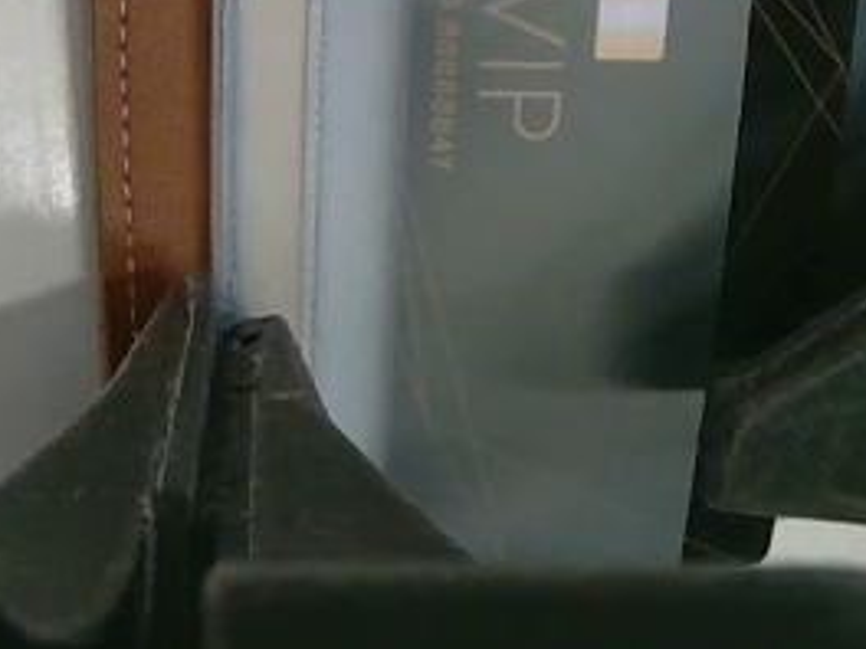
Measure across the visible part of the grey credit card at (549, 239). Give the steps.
True size ≈ 3.9 cm
Opposite edges: (400, 231), (721, 249)
Size in the image = √((721 − 400)² + (249 − 231)²) = 322 px
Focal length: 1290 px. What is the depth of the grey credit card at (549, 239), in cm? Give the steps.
Distance = focal length × true size / size in the image = 1290 × 3.9 / 322 = 15.6 cm
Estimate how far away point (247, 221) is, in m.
0.145
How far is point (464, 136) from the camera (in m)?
0.146
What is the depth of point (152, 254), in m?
0.146
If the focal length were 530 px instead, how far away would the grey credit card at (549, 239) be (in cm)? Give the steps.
Distance = focal length × true size / size in the image = 530 × 3.9 / 322 = 6.4 cm
